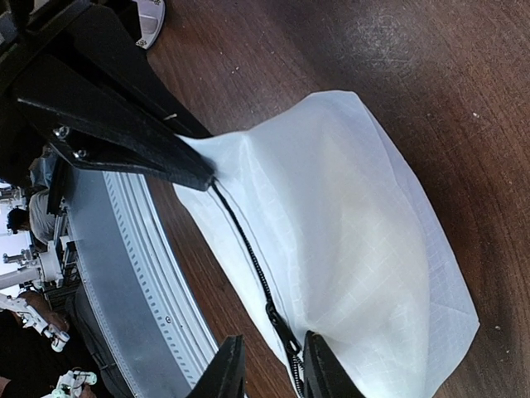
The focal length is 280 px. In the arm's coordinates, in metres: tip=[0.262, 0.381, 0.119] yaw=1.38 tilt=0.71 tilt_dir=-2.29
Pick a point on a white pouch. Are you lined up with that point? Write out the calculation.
White pouch: pixel (335, 215)
Where the gripper would land if lowered vertically: (367, 267)
Offset right in the picture ≈ 0.016 m, ignoring height (the point only appears left of the landing spot because of the viewpoint)
Offset up in the picture ≈ 0.048 m
Picture right, in the arm's axes = (cos(yaw), sin(yaw)) = (cos(1.38), sin(1.38)) = (0.190, 0.982)
Picture up, in the arm's axes = (-sin(yaw), cos(yaw)) = (-0.982, 0.190)
Move = offset right × picture right + offset up × picture up = 0.016 × (0.190, 0.982) + 0.048 × (-0.982, 0.190) = (-0.044, 0.025) m
New position = tip + move = (0.262, 0.381) + (-0.044, 0.025) = (0.218, 0.406) m
Distance to move = √((-0.044)² + 0.025²) = 0.051 m
Lined up (within 0.02 m)? 0.051 ≥ 0.02, so no
